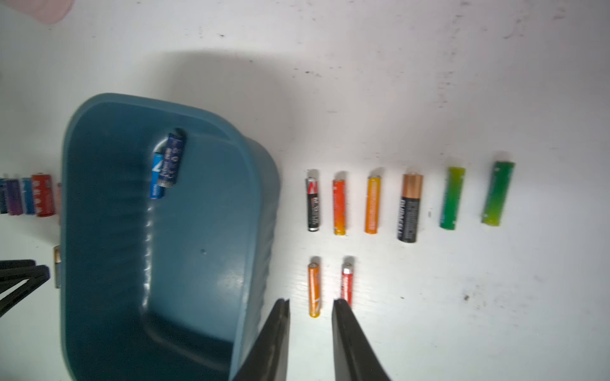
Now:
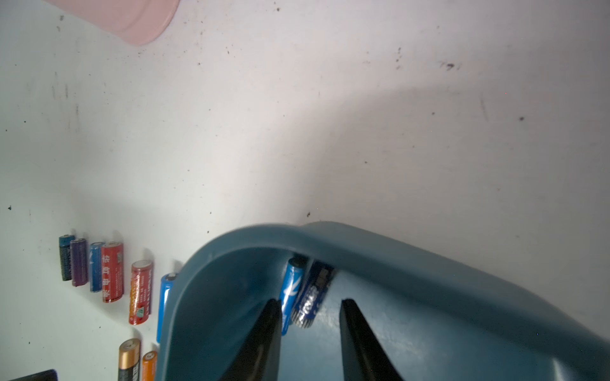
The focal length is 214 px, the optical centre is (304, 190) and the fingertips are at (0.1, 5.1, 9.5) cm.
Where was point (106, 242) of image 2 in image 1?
[36, 175]
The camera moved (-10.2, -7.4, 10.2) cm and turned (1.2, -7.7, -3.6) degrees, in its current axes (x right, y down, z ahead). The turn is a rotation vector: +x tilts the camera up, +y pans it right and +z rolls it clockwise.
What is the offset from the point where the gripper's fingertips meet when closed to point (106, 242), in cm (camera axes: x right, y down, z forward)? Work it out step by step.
Match in image 1: (36, 175)
Lens distortion: small
Without the rotation = (36, 175) rotated by (-1.2, 7.7, 3.6) degrees = (101, 168)
Parallax in y = 168 - 242 = -74 px
Pixels from centre = 168 - 190 = -22 px
Depth = (focal length · move down - pixels from centre · move ahead) / parallax = (214 · (-7.4) - (-22) · 10.2) / (-74) = (-1583.6 - (-224.4)) / (-74) = -1359.2 / (-74) = 18.4 cm
Right of the camera ≈ -17.0 cm
Down from the camera ≈ 4.2 cm
From the fingertips = (right, down, depth) - fingertips = (-17.0, 4.2, 18.4) - (0.1, 5.1, 9.5) = (-17.1, -0.9, 8.9) cm
Between the fingers? no
